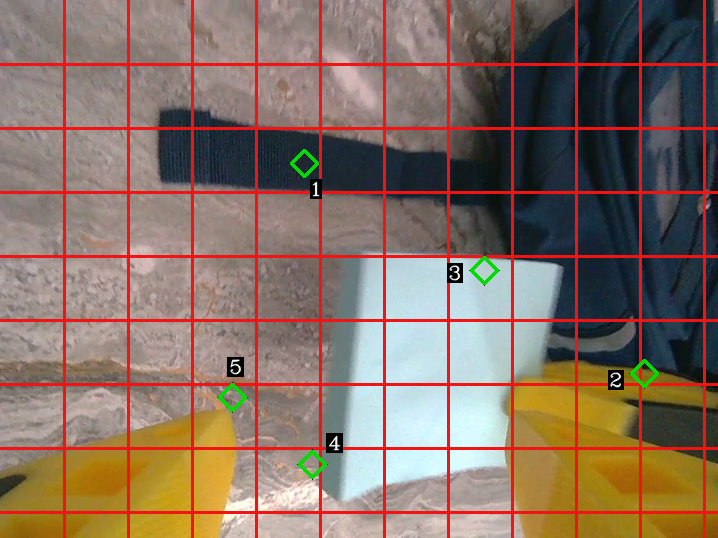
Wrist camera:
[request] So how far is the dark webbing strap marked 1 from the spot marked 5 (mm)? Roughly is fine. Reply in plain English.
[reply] Around 97 mm, point to point.
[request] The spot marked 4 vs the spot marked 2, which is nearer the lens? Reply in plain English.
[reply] The spot marked 2 is in front.
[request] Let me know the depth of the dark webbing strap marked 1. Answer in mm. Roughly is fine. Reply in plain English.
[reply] The depth is 177 mm.
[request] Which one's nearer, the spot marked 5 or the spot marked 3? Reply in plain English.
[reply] It looks like the spot marked 3 is nearer.
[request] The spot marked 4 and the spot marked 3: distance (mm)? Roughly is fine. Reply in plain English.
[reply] The distance is about 118 mm.
